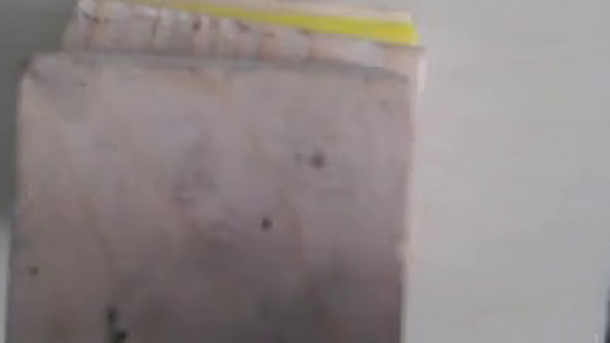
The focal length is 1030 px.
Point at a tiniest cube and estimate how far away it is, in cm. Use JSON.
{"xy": [205, 264], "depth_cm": 10.2}
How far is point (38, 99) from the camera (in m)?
0.104
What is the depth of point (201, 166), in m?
0.103
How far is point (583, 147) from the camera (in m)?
0.324
